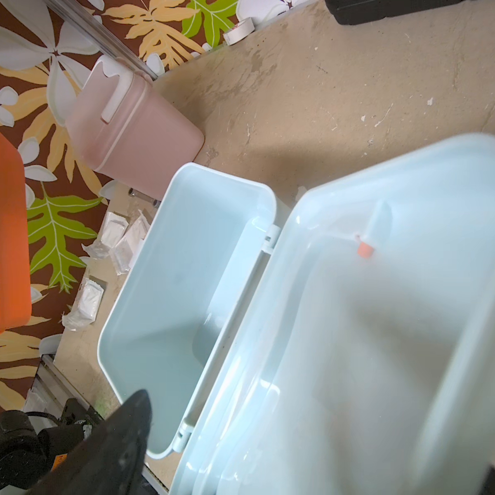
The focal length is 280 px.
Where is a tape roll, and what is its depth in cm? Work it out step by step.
Pixel: (245, 26)
Endpoints: (225, 41), (252, 22)
Apparent size = √((252 - 225)² + (41 - 22)²) = 33 px
Actual size ≈ 6.2 cm
Distance = focal length × actual size / apparent size = 280 × 6.2 / 33 = 52.6 cm
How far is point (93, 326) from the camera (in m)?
0.57
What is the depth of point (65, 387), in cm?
56.3
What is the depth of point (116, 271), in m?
0.55
